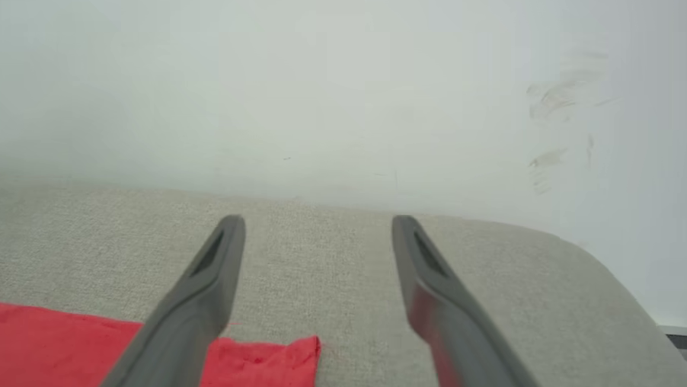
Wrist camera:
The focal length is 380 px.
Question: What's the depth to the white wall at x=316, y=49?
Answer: 47.2 centimeters

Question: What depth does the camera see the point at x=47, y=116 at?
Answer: 51.1 centimeters

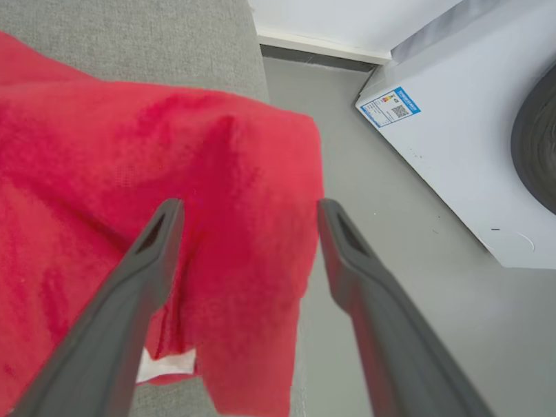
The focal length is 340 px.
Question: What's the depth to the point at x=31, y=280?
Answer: 13.9 centimeters

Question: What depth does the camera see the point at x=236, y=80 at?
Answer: 24.0 centimeters

